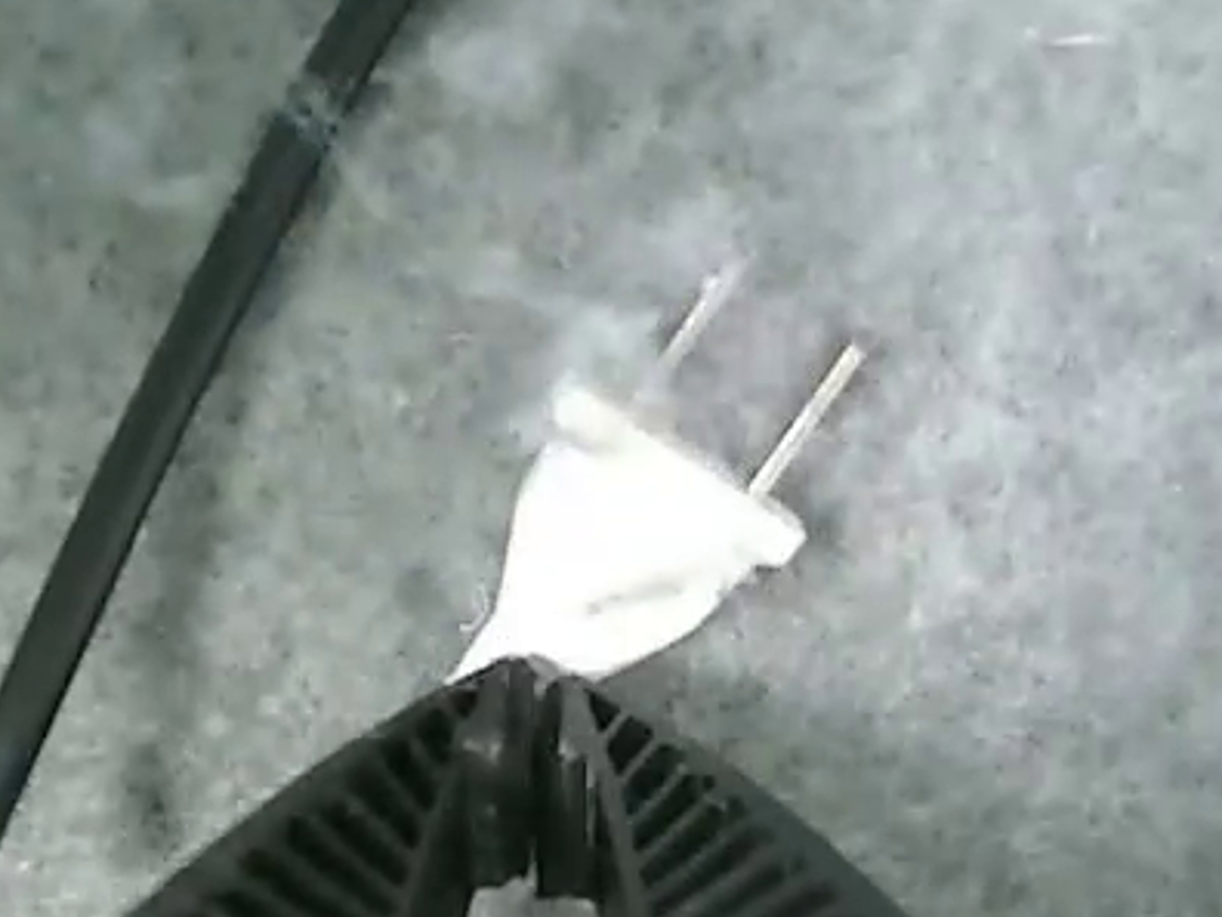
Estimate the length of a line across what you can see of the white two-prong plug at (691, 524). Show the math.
Actual size ~ 2.5 cm
Endpoints: (528, 468), (787, 558)
Size in pixels = sqrt((787 - 528)**2 + (558 - 468)**2) = 274 px
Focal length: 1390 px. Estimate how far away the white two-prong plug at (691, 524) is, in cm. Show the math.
Distance = focal length * actual size / size in pixels = 1390 * 2.5 / 274 = 12.7 cm
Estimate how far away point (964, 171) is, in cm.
12.3
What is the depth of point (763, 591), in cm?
12.7
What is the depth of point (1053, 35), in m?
0.122
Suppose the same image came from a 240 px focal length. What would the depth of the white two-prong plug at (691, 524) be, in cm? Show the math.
Distance = focal length * actual size / size in pixels = 240 * 2.5 / 274 = 2.2 cm
